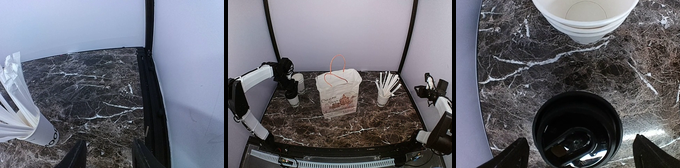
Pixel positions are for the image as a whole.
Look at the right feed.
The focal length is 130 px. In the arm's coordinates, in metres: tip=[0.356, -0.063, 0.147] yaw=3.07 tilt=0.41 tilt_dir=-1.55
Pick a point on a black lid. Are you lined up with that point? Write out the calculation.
Black lid: at (578, 131)
Where the gripper would land: (582, 136)
Gap right in the picture ~ -0.003 m
Gap up in the picture ~ 0.007 m
Picture right, in the arm's axes = (cos(yaw), sin(yaw)) = (cos(3.07), sin(3.07)) = (-0.997, 0.072)
Picture up, in the arm's axes = (-sin(yaw), cos(yaw)) = (-0.072, -0.997)
Move = gap right * picture right + gap up * picture up = -0.003 * (-0.997, 0.072) + 0.007 * (-0.072, -0.997) = (0.002, -0.007) m
New position = tip + move = (0.356, -0.063) + (0.002, -0.007) = (0.358, -0.070) m
Distance to move = sqrt(0.002**2 + (-0.007)**2) = 0.007 m
Lined up (within 0.02 m)? 0.007 < 0.02, so yes
